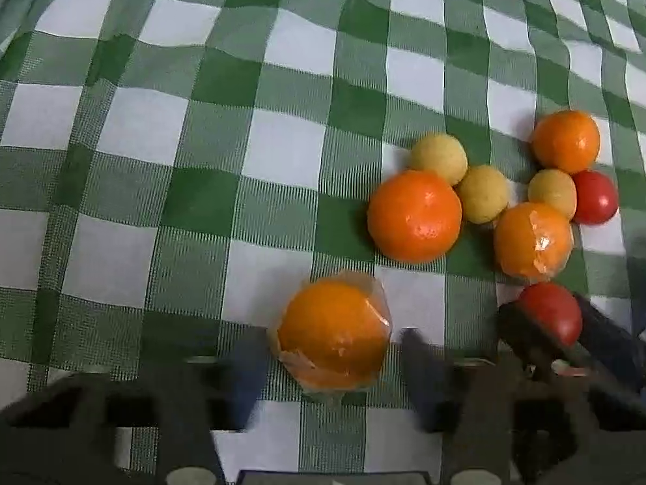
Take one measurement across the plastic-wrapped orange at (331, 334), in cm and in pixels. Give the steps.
Actual size ≈ 3.8 cm
Edges: (317, 280), (346, 392)
Apparent size = sqrt((346 - 317)^2 + (392 - 280)^2) = 116 px
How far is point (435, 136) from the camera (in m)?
0.21
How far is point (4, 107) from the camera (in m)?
0.17
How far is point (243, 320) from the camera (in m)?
0.17
